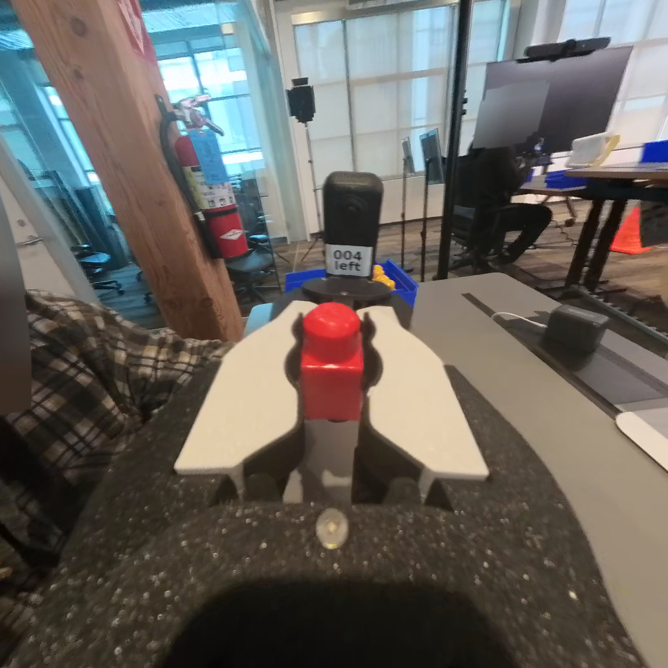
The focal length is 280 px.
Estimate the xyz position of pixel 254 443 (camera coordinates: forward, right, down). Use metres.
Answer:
(0.067, -0.019, 0.026)

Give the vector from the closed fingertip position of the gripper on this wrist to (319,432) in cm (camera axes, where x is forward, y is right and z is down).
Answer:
(27.1, -2.1, 15.5)

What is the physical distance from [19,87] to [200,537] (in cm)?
524.4

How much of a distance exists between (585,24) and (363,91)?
126.80 inches

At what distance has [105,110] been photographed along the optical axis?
0.607m

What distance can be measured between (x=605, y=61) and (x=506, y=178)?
295.8 centimetres

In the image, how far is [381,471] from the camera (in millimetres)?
72

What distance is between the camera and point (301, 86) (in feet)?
9.261

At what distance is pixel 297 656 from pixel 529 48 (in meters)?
4.843

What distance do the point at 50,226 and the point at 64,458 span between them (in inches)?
87.99

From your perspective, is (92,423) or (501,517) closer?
(501,517)

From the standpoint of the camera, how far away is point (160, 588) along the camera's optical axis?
0.042 meters

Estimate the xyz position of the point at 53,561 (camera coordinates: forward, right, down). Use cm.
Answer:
(26.1, -26.2, 21.2)

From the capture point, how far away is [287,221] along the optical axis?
4690 millimetres

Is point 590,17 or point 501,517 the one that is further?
point 590,17

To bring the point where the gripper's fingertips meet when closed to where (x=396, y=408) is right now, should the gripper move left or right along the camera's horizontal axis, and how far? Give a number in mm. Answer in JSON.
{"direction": "right", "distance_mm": 17}

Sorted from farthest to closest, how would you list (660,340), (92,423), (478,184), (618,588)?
(478,184) → (660,340) → (92,423) → (618,588)

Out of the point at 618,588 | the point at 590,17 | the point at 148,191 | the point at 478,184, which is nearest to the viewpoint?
the point at 618,588

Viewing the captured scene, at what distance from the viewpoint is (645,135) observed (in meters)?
4.750

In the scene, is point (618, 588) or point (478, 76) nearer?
point (618, 588)

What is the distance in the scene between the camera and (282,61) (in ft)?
12.852

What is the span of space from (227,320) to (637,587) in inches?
37.24

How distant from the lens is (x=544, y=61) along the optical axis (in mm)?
3175

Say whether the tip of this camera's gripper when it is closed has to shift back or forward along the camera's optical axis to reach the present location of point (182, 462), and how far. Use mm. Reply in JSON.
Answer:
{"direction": "back", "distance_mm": 81}

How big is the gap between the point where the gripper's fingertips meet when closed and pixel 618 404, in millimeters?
488

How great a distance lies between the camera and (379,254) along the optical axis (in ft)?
12.014

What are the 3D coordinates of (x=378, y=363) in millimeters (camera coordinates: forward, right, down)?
(95, 15, 10)
